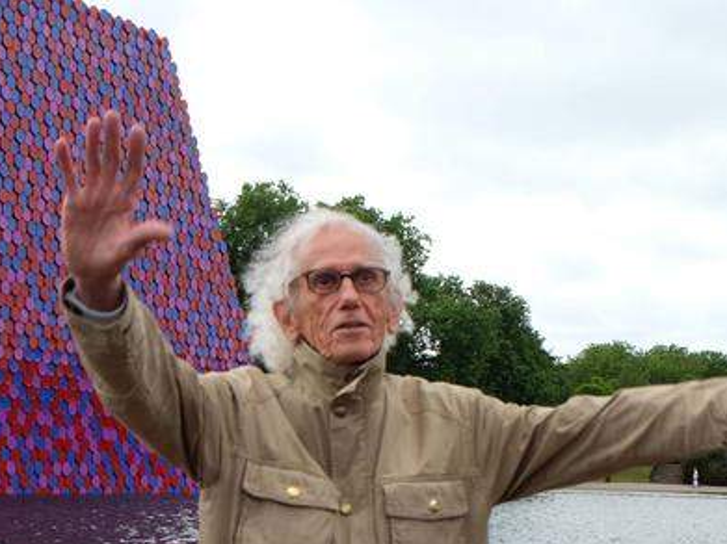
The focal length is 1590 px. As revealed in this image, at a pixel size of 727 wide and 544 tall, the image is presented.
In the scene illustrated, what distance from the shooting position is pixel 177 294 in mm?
35789

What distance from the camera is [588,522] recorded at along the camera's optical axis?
3512 cm

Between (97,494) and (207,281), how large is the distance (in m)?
6.85

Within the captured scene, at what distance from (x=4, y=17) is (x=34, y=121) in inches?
83.8

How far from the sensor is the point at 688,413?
300 cm

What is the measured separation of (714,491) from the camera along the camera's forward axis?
65.3m

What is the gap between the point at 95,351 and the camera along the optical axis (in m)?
2.73

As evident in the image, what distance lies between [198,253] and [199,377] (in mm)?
34187

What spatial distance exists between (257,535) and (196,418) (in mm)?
240

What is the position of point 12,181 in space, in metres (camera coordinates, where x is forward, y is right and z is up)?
(31.00, -6.86, 1.78)

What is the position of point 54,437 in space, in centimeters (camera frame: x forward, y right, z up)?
(3073, -597, -320)

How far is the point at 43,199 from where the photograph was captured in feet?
104

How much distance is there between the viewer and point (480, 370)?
193 ft

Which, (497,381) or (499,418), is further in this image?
(497,381)

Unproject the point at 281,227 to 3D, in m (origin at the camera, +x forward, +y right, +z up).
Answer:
(3.43, -0.18, 0.10)

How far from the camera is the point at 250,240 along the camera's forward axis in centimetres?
5931

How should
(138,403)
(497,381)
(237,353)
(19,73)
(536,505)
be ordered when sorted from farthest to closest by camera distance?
1. (497,381)
2. (536,505)
3. (237,353)
4. (19,73)
5. (138,403)

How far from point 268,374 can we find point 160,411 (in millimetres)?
348

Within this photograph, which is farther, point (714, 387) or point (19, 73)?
point (19, 73)

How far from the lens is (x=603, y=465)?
301cm

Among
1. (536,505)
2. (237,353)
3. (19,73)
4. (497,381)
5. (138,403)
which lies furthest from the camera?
(497,381)

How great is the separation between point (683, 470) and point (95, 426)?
166 feet

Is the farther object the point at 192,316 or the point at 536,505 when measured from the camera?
the point at 536,505
